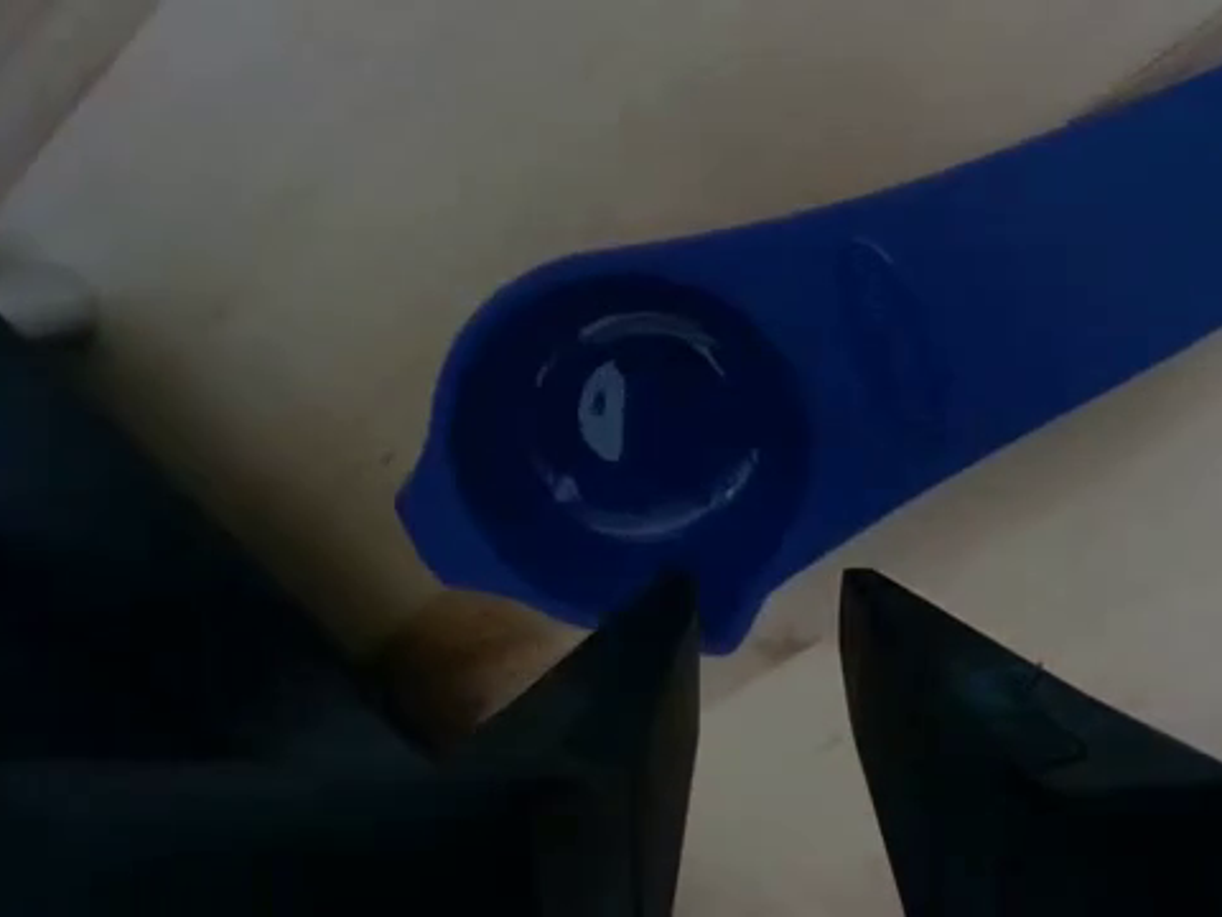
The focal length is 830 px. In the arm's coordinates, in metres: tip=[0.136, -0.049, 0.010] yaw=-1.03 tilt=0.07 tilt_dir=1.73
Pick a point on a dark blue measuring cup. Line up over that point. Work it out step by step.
Dark blue measuring cup: at (650, 447)
Where the gripper would land: (780, 589)
Offset right in the image ≈ -0.020 m
Offset up in the image ≈ 0.018 m
Image right, in the arm's axes = (cos(yaw), sin(yaw)) = (cos(-1.03), sin(-1.03)) = (0.515, -0.857)
Image up, in the arm's axes = (-sin(yaw), cos(yaw)) = (0.857, 0.515)
Move = offset right × image right + offset up × image up = -0.020 × (0.515, -0.857) + 0.018 × (0.857, 0.515) = (0.005, 0.026) m
Goal = tip + move = (0.136, -0.049) + (0.005, 0.026) = (0.141, -0.023) m
Distance to move = √(0.005² + 0.026²) = 0.026 m
Lined up before moving (within 0.02 m)? 0.026 ≥ 0.02, so no
